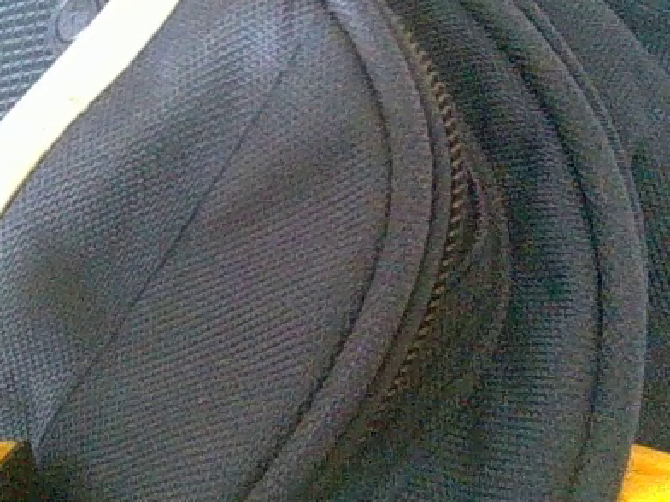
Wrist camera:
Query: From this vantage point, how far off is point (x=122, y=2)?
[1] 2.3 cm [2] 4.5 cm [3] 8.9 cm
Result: 3
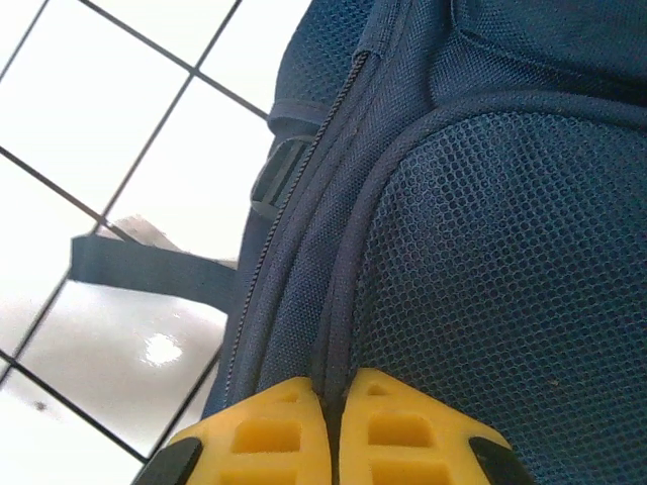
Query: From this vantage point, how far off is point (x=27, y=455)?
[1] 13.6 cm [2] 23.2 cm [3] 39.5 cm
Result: 2
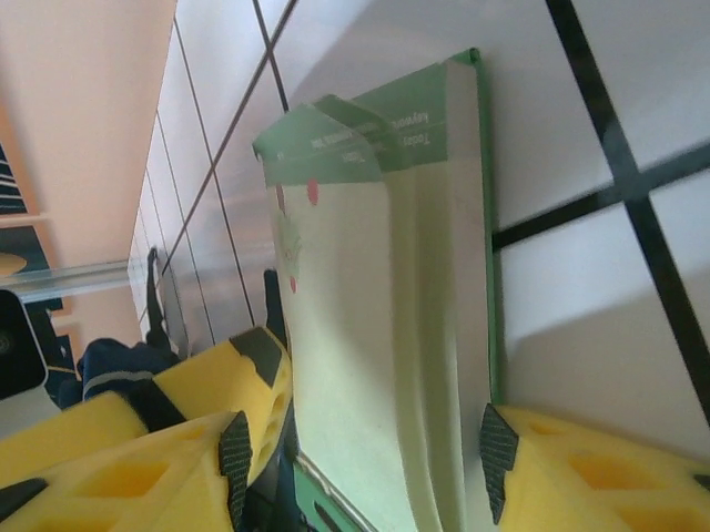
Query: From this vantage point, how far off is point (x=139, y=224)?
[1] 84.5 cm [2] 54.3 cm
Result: 2
